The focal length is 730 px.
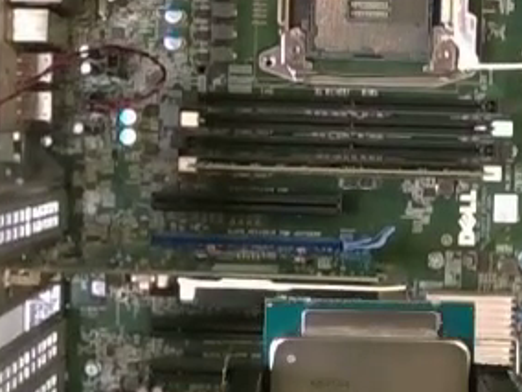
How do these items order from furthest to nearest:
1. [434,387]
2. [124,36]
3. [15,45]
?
[124,36], [15,45], [434,387]

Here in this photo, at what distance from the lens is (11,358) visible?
30.3cm

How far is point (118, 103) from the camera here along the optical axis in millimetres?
351

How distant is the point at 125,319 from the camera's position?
361 millimetres

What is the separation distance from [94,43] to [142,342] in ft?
0.480

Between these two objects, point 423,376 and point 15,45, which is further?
point 15,45

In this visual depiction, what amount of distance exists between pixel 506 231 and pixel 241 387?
23.4cm

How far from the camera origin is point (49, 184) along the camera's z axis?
1.123ft

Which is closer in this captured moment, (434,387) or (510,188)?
(434,387)

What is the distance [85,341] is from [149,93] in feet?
0.411

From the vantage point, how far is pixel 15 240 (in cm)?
30.2

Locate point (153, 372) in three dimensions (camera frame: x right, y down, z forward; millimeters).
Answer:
(-51, 84, 354)

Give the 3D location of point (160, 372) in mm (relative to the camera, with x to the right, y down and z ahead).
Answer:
(-47, 84, 353)

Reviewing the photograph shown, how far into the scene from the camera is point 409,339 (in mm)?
154

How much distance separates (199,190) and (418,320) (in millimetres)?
205

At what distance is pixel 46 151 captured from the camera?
1.158 feet

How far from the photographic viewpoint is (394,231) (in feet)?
1.139

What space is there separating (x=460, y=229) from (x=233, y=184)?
11.1 cm

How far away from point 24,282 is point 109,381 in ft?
0.295

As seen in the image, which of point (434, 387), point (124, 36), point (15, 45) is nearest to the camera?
point (434, 387)

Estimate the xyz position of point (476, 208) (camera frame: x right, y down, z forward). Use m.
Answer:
(0.104, 0.006, 0.344)

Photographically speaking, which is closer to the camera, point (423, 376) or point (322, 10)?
point (423, 376)

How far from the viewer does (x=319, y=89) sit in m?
0.344
